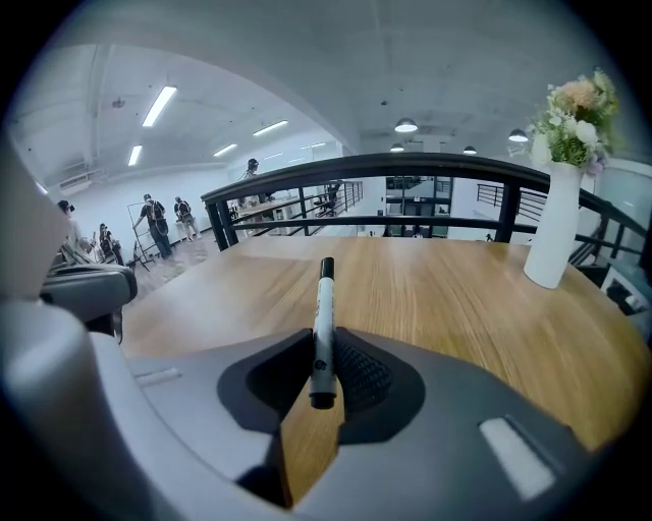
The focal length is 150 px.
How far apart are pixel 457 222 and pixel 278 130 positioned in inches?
210.91

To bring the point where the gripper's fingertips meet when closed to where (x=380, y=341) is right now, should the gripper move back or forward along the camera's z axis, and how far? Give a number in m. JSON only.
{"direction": "back", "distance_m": 0.025}

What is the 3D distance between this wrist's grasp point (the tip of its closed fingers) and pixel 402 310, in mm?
150

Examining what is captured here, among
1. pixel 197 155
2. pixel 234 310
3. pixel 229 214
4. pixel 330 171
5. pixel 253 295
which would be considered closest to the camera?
pixel 234 310

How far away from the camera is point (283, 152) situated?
14.300 feet

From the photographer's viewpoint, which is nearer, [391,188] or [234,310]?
[234,310]

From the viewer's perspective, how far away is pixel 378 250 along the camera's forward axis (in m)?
0.384

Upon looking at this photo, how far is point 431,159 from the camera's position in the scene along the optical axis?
401mm

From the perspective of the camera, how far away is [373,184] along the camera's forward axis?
5.565 meters

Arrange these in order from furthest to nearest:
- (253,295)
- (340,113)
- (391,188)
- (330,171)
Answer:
1. (391,188)
2. (340,113)
3. (330,171)
4. (253,295)

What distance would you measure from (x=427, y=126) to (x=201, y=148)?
7.179 meters

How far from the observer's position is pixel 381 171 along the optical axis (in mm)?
482

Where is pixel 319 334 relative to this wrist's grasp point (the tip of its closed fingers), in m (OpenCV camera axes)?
(0.001, 0.007, 0.001)

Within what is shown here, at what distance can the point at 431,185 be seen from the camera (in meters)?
5.029

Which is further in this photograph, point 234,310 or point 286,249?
point 286,249

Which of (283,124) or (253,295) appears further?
(283,124)

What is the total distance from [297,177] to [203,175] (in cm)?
609.4

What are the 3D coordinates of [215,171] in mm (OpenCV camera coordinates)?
(-4130, -3062, 4564)

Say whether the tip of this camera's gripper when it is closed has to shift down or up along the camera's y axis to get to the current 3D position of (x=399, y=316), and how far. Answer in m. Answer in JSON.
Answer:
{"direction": "down", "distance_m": 0.033}

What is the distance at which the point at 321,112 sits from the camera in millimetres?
2067

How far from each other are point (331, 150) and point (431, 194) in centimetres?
419.3

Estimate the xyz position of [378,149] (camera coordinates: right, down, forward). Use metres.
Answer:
(1.826, -3.747, 4.725)

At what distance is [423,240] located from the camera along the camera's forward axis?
0.408 metres

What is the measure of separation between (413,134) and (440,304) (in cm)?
612.4

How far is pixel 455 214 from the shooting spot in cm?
482.6

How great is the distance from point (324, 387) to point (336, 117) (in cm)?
389.6

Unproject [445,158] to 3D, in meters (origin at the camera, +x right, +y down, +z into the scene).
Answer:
(0.389, -0.316, 0.383)
